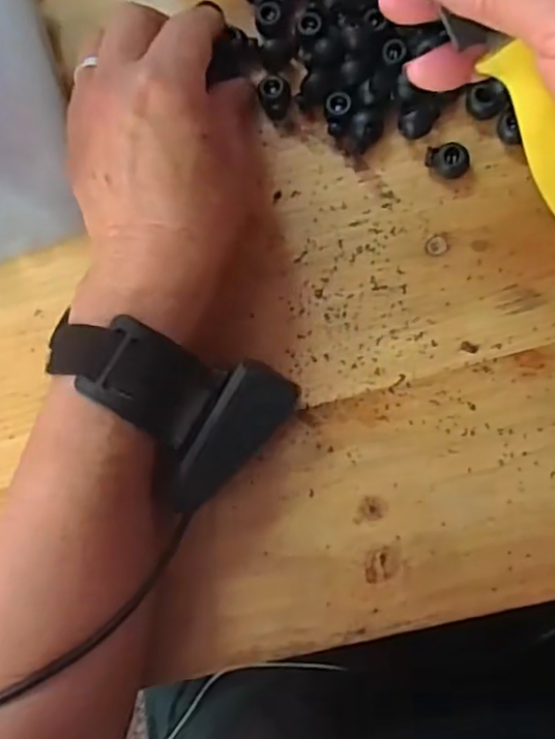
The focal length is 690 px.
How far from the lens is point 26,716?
0.252 meters

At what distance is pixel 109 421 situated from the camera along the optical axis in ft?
0.866

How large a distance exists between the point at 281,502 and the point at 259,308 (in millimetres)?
90

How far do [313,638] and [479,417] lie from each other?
0.123 m

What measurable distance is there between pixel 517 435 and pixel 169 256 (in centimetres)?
16.6

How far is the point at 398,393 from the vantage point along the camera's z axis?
0.306 meters

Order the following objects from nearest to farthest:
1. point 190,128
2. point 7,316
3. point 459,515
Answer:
point 190,128 < point 459,515 < point 7,316

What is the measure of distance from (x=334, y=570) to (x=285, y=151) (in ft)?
0.643

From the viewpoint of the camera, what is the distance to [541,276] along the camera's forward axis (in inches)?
11.69

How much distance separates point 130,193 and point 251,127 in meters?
0.086

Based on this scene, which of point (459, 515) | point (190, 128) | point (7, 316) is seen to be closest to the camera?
point (190, 128)

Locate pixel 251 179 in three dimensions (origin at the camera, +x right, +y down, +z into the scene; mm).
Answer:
(-12, -89, 326)

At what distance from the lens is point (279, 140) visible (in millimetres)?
328

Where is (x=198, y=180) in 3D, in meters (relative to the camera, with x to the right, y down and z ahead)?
(-0.029, -0.072, 0.266)

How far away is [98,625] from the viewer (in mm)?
264

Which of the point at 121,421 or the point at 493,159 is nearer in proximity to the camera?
the point at 121,421

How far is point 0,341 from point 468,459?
0.230 m

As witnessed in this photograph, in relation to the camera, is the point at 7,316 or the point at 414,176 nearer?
the point at 414,176

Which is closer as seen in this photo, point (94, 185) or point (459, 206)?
point (94, 185)

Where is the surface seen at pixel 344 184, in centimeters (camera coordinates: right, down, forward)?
(3.2, -8.6, 32.0)

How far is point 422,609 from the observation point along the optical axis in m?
0.295

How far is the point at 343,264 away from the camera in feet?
1.039

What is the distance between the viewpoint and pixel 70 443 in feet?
0.874
